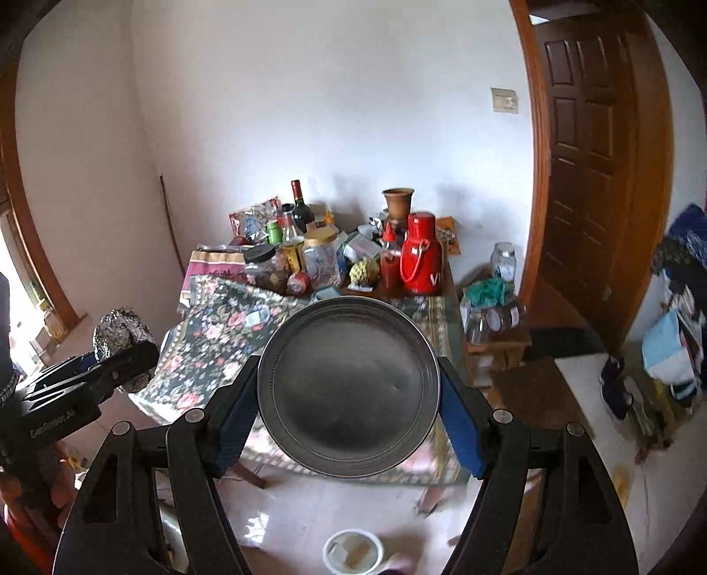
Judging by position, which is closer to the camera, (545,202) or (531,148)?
(531,148)

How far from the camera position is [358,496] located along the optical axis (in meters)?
0.84

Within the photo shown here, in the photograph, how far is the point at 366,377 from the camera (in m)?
0.11

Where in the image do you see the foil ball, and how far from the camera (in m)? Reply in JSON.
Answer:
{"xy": [119, 339], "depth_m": 0.130}

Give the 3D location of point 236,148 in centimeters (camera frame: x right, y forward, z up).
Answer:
(-40.3, 85.3, 53.7)

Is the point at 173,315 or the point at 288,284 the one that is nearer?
the point at 288,284

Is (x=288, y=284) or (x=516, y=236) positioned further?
(x=516, y=236)

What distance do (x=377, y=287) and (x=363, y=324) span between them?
61.9cm

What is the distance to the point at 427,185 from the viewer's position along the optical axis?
824 millimetres

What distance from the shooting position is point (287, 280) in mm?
769

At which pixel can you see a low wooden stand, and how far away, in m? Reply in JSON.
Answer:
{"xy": [495, 341], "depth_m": 0.819}

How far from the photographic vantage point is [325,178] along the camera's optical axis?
874 millimetres

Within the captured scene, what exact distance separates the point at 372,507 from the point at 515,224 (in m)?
1.17

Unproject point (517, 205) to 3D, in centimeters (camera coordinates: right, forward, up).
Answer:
(60.0, 77.6, 30.5)

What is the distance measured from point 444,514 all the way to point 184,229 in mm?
1620

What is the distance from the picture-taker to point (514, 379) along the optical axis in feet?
2.20

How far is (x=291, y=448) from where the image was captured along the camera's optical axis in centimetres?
9.7

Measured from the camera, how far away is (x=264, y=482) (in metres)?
0.92

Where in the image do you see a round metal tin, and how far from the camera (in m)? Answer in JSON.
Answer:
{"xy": [349, 385], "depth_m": 0.109}

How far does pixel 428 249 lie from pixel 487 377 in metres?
0.84
